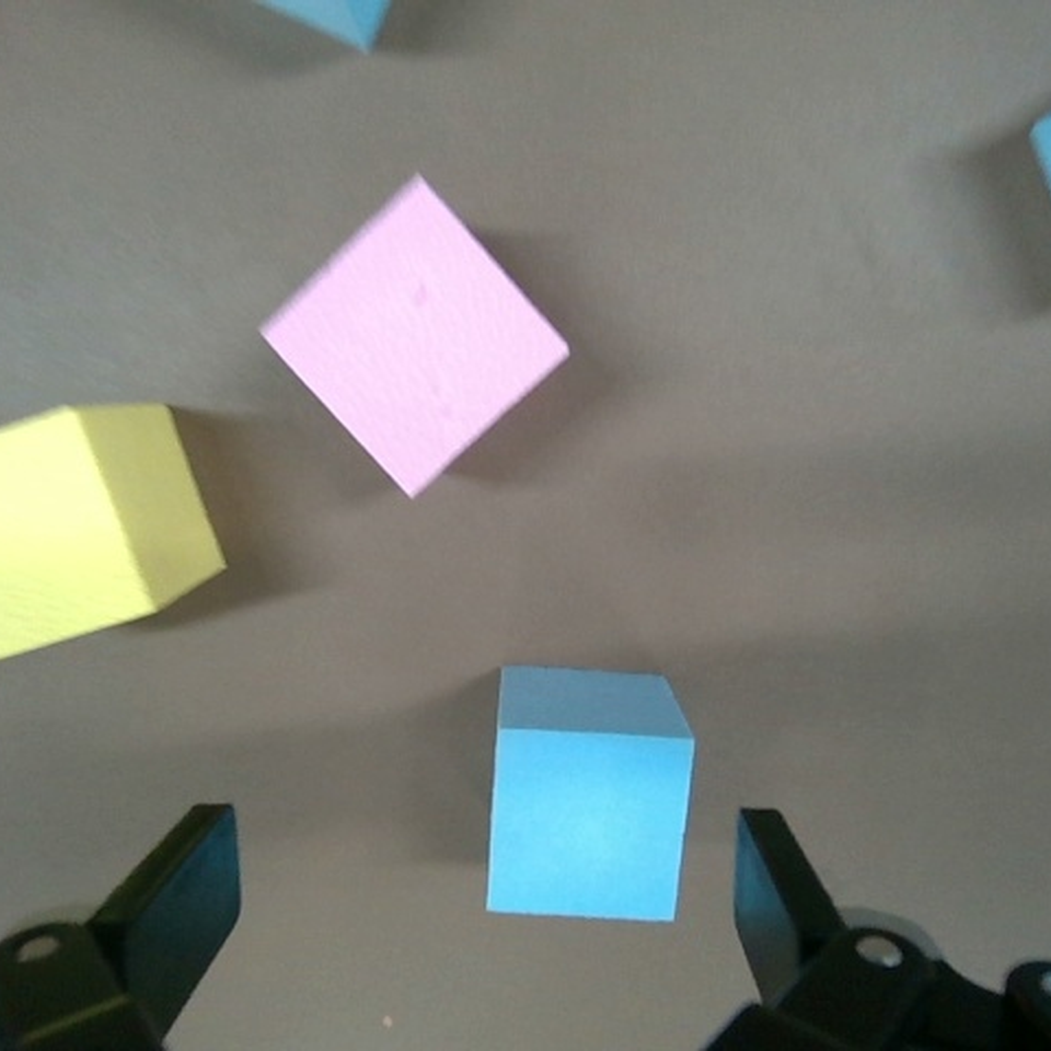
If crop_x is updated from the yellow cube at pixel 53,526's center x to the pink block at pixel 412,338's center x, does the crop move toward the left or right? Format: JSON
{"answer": "right"}
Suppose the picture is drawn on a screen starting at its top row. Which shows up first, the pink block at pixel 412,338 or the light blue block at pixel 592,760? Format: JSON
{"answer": "the pink block"}
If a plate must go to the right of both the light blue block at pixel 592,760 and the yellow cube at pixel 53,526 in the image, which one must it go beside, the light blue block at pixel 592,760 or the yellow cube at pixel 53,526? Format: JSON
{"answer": "the light blue block"}
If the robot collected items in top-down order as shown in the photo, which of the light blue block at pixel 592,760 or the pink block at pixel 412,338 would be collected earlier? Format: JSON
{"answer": "the pink block"}
